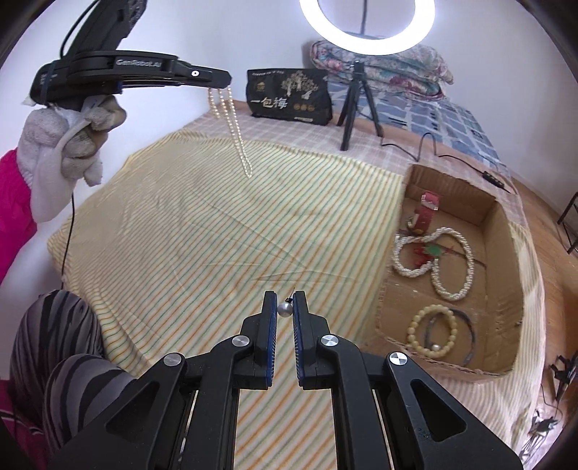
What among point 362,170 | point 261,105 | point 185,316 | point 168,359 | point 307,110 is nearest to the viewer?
point 168,359

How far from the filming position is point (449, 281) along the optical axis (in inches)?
8.30

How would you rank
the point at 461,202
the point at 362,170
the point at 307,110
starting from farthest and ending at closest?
1. the point at 307,110
2. the point at 362,170
3. the point at 461,202

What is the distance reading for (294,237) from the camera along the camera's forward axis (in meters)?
0.275

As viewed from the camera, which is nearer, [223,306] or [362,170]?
[223,306]

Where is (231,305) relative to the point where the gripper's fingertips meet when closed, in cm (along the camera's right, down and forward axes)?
(-5.8, 3.2, 9.5)

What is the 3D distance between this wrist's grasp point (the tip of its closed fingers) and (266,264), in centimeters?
12.6

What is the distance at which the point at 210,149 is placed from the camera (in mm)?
442

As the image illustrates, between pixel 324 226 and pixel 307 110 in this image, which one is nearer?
pixel 324 226

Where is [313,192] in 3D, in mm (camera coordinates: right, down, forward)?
(43, -72, 327)

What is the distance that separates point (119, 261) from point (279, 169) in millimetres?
306

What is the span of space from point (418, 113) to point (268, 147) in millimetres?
693

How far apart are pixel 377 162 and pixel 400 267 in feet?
0.782

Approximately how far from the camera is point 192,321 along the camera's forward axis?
0.704ft

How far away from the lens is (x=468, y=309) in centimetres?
18.3

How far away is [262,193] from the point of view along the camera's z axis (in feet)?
1.091

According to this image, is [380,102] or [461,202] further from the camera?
[380,102]

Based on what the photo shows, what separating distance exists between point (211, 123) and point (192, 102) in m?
0.124

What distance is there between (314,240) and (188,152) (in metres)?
0.371

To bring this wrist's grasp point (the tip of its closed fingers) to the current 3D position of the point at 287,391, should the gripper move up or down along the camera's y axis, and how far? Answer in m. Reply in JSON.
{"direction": "down", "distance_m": 0.099}

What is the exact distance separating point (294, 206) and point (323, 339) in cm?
24.8

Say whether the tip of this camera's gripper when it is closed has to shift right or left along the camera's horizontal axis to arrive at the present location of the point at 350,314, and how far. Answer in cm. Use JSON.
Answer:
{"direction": "right", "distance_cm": 6.5}

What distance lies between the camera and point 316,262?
25.0 centimetres

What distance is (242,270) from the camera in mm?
251

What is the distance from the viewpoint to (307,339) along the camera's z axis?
0.080 m

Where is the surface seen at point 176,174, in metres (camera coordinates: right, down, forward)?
(-0.214, -0.131, 0.391)

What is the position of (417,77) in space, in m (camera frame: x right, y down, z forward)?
(0.639, -0.785, 0.708)
